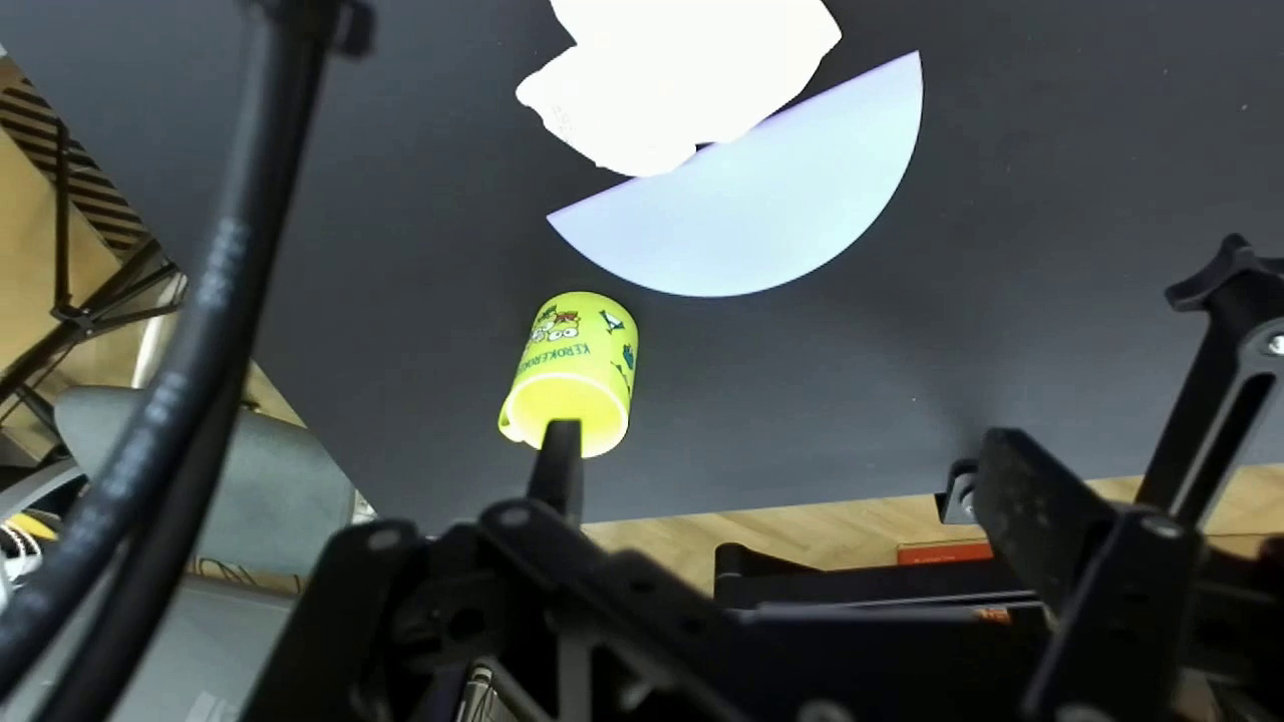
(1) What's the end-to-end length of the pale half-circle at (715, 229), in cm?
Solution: 22.5
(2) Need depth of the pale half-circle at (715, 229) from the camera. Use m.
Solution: 0.518
